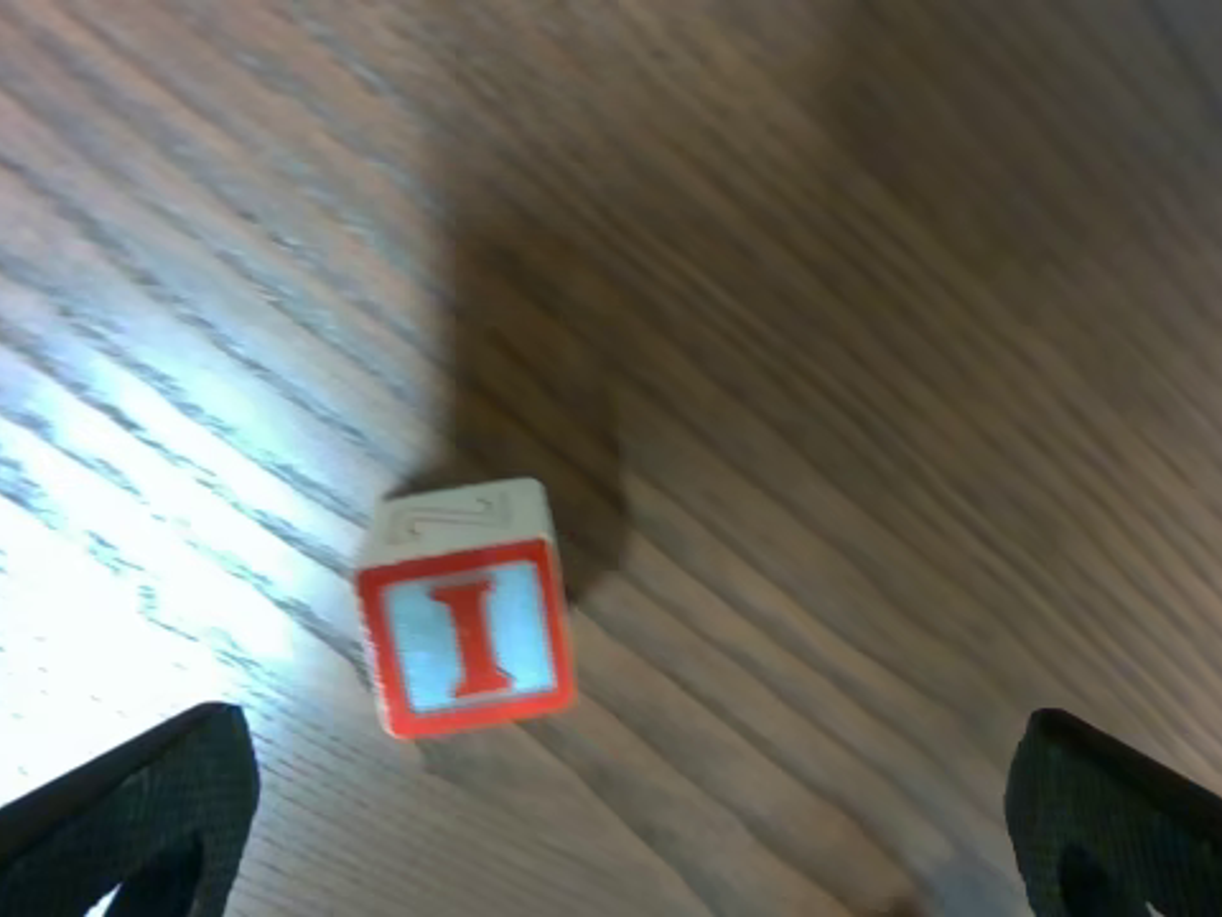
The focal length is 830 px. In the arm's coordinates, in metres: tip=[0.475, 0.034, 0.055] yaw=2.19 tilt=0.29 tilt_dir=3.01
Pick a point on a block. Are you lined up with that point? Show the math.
Block: pixel (462, 602)
Spot straight below the gripper: (577, 626)
Offset right in the image ~ -0.017 m
Offset up in the image ~ 0.005 m
Image right, in the arm's axes = (cos(yaw), sin(yaw)) = (cos(2.19), sin(2.19)) = (-0.580, 0.814)
Image up, in the arm's axes = (-sin(yaw), cos(yaw)) = (-0.814, -0.580)
Move = offset right * image right + offset up * image up = -0.017 * (-0.580, 0.814) + 0.005 * (-0.814, -0.580) = (0.006, -0.017) m
Target = tip + move = (0.475, 0.034) + (0.006, -0.017) = (0.481, 0.017) m
Distance to move = sqrt(0.006**2 + (-0.017)**2) = 0.018 m
Lined up (within 0.02 m)? 0.018 < 0.02, so yes
